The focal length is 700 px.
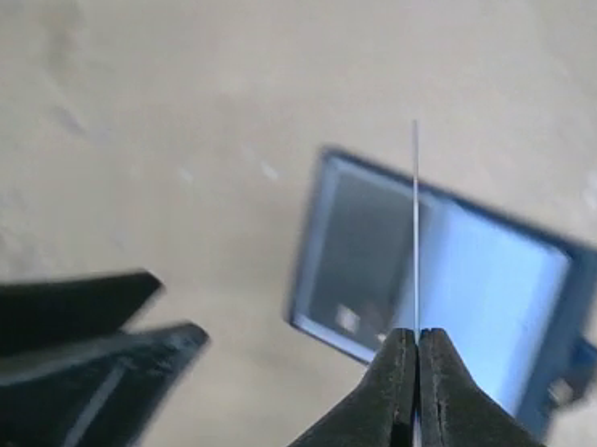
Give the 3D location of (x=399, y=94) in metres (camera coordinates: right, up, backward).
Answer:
(0.051, 0.064, -0.346)

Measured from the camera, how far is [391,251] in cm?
34.4

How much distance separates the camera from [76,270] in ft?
1.774

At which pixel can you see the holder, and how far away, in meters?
[486,282], 0.311 meters

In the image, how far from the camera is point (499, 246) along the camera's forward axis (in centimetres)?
30.5

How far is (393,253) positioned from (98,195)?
250 mm

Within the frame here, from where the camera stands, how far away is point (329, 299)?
37.5 cm

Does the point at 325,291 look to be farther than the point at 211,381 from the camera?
No

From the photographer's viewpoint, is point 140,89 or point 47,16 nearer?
point 140,89

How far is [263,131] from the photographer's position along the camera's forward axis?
16.05 inches

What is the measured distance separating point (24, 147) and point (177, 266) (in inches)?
7.05

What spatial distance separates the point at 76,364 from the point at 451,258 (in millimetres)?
164

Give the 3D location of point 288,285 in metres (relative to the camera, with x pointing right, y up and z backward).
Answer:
(-0.004, -0.036, -0.407)

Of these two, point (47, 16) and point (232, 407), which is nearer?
point (232, 407)

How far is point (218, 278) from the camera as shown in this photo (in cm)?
44.4

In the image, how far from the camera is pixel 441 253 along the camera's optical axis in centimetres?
32.6

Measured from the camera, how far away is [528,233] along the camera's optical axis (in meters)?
0.300

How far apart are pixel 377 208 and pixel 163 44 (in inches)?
7.48
